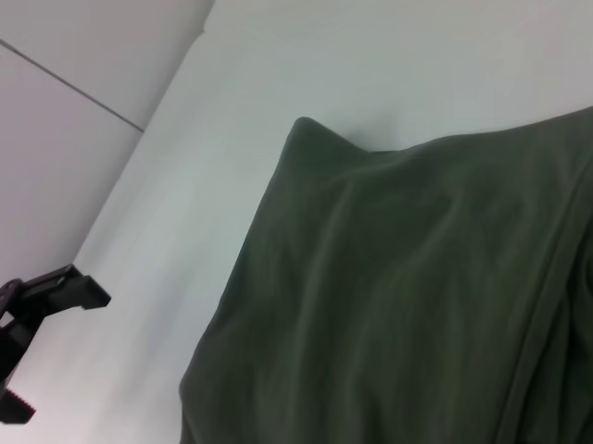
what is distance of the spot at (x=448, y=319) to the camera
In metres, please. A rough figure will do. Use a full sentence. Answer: Relative to the camera, the spot at (x=448, y=319) sits at a depth of 0.25 metres.
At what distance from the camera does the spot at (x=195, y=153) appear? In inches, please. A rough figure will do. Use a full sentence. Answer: The z-distance from the camera to the spot at (x=195, y=153) is 25 inches.
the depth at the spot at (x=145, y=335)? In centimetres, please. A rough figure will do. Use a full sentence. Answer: The z-distance from the camera to the spot at (x=145, y=335) is 52 centimetres.
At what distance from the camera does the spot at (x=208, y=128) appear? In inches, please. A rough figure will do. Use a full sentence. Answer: The distance from the camera to the spot at (x=208, y=128) is 25 inches.
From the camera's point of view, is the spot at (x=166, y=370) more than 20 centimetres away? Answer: yes
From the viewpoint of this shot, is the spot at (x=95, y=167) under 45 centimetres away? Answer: no
